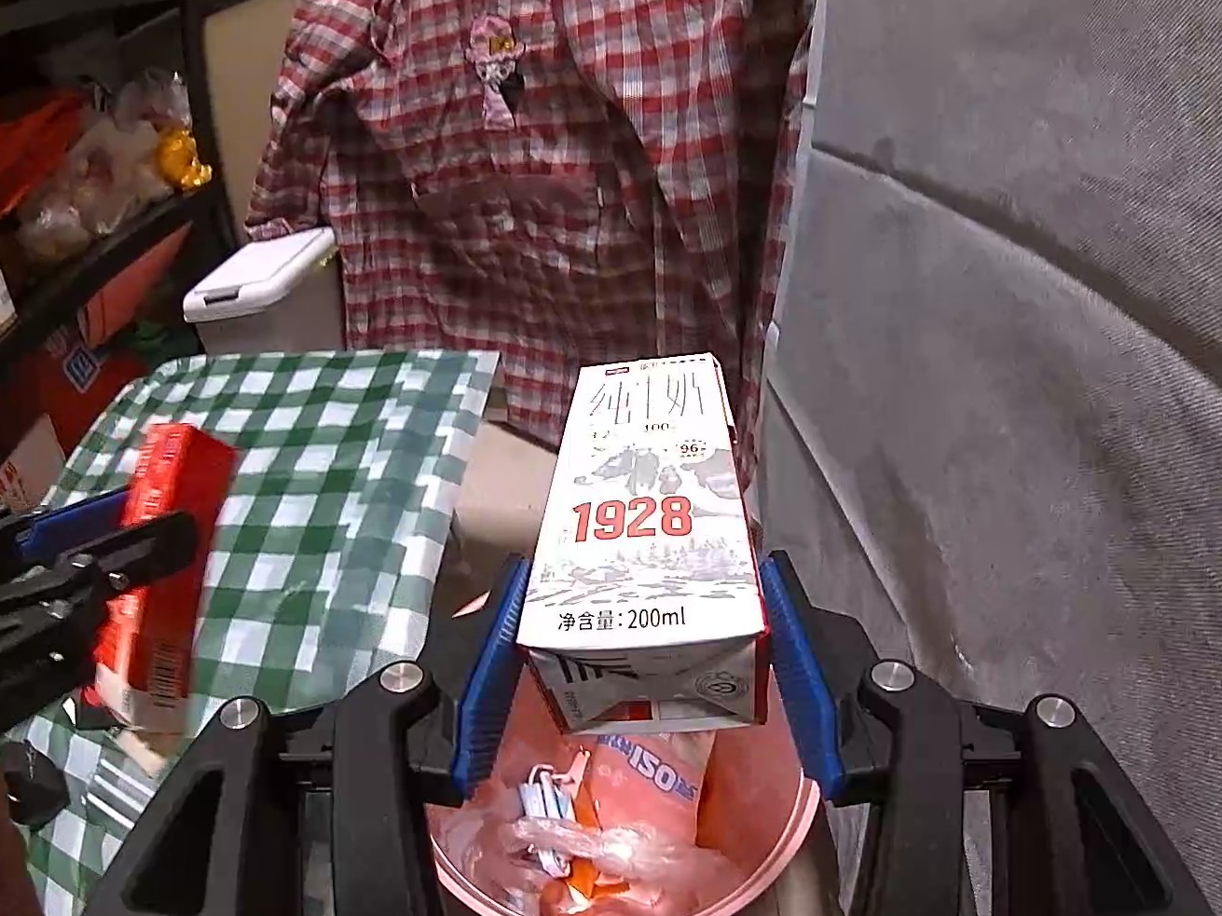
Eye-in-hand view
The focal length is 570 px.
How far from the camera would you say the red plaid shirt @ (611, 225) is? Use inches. 23.6 inches.
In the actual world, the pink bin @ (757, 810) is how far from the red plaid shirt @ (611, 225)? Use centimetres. 56.6 centimetres.
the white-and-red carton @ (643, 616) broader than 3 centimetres Yep.
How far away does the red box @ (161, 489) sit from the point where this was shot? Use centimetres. 13.5 centimetres.
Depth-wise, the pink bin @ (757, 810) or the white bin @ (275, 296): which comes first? The pink bin.
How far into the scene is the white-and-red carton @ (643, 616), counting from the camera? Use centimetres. 10.0 centimetres.
